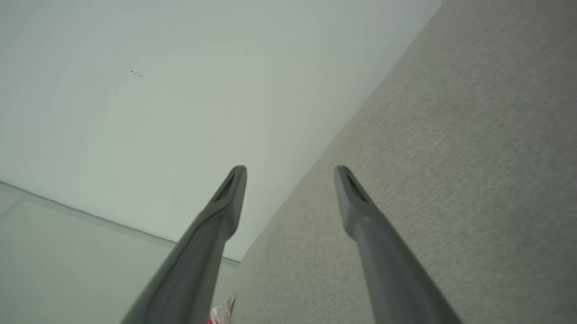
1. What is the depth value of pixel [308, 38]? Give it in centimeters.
Approximately 52.4 centimetres
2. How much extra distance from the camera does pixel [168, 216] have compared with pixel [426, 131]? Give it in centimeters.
Approximately 72.5 centimetres
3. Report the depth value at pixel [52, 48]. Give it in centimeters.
Approximately 57.6 centimetres
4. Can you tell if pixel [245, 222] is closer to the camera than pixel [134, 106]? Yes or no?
No
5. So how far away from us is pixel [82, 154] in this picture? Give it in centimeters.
Approximately 78.8 centimetres
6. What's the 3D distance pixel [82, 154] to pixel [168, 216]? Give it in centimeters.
Approximately 39.4 centimetres
